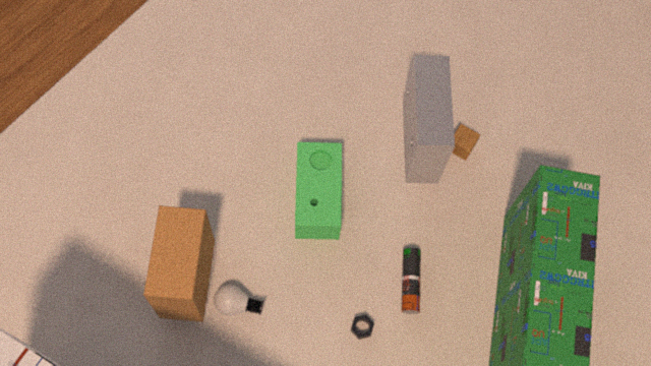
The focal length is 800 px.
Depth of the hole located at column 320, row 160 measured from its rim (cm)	0.5cm
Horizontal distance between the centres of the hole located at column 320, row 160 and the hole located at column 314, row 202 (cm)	3.6cm
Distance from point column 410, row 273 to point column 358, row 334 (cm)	6.2cm
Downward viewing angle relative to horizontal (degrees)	68 deg
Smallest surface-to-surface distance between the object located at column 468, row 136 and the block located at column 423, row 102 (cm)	0.8cm
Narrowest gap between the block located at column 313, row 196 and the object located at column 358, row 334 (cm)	6.5cm
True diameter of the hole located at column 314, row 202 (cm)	0.6cm
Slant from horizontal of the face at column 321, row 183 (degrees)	0 deg
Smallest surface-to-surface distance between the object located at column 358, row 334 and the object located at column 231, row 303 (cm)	6.9cm
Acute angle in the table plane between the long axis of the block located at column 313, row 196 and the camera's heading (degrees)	4 deg
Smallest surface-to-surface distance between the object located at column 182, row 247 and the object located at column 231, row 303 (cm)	0.7cm
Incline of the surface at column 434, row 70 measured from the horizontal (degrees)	0 deg
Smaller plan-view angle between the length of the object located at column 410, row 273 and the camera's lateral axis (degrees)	87 deg
